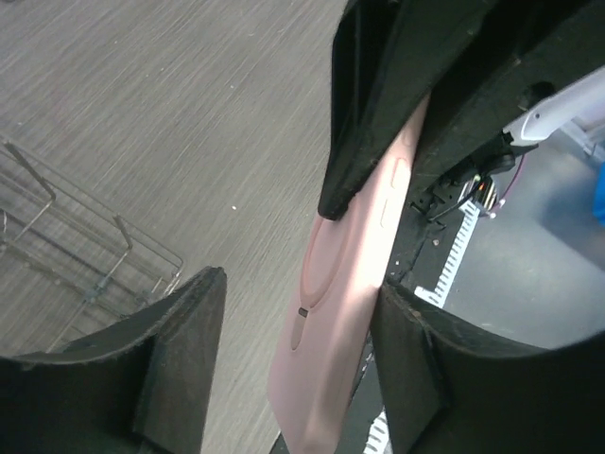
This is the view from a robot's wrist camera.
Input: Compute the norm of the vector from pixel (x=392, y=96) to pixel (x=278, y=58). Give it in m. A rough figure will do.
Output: Estimated: 0.49 m.
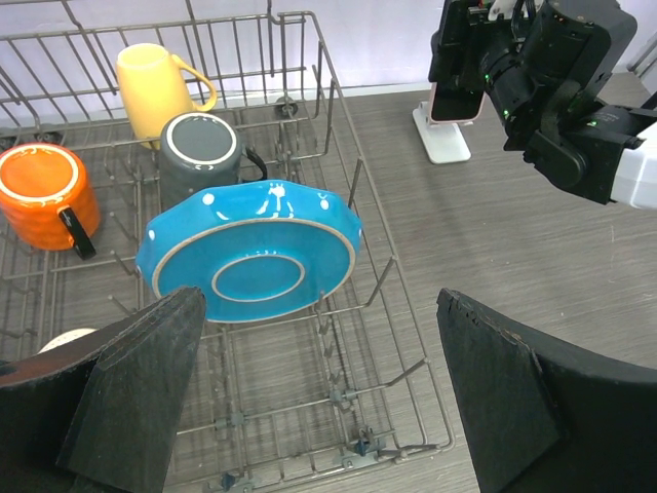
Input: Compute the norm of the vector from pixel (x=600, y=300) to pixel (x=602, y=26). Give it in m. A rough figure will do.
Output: Estimated: 0.36 m.
